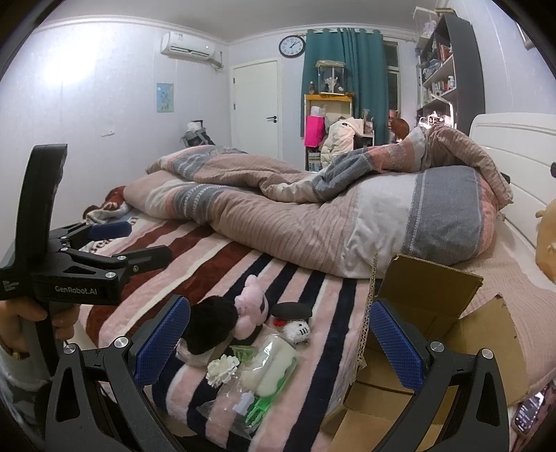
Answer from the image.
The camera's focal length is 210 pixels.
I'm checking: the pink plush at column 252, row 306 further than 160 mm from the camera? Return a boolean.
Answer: True
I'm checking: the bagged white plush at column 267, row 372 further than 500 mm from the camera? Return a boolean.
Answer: False
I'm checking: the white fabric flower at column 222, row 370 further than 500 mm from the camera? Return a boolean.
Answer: False
